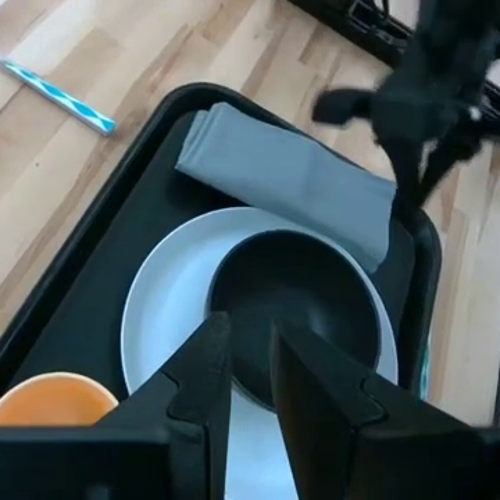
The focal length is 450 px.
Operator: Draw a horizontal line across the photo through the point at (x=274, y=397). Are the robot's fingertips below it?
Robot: No
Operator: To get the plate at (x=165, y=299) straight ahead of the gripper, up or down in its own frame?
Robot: Down
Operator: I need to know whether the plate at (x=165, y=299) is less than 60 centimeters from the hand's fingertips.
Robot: Yes
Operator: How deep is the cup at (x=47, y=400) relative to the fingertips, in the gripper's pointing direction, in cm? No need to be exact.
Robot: Around 14 centimeters
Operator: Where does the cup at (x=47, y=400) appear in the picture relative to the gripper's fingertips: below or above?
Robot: Below
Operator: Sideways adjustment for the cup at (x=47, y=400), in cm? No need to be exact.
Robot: 11 centimeters to the left
